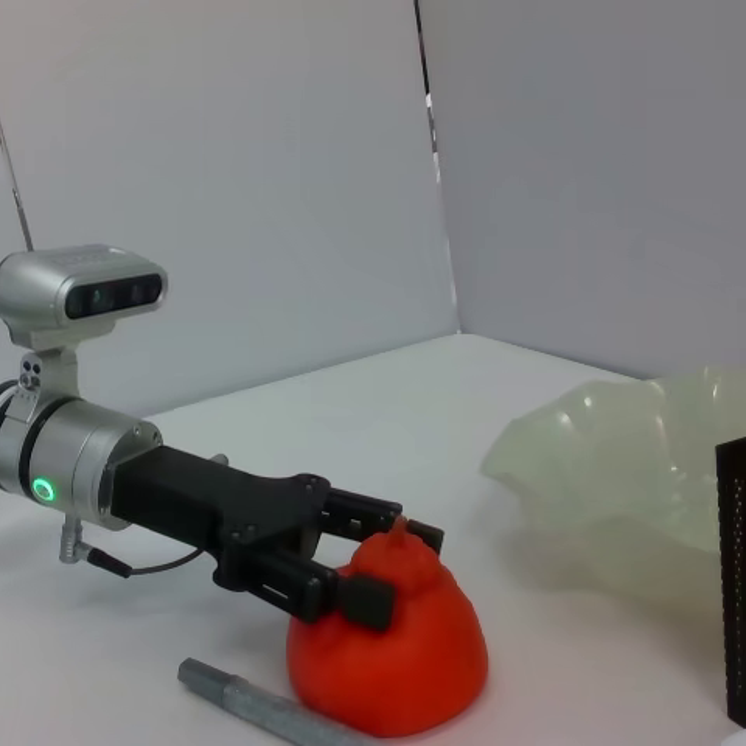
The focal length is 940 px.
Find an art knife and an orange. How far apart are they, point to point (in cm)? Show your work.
Art knife: pixel (249, 704), depth ≈ 40.2 cm
Orange: pixel (389, 655), depth ≈ 37.2 cm
Difference across the image ≈ 6.3 cm
Depth difference = 40.2 − 37.2 = 3.0 cm
Straight-line distance = √(difference across the image² + depth difference²) = √(6.3² + 3.0²) = 7.0 cm
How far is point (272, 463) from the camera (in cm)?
70.0
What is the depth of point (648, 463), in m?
0.541
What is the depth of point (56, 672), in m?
0.471
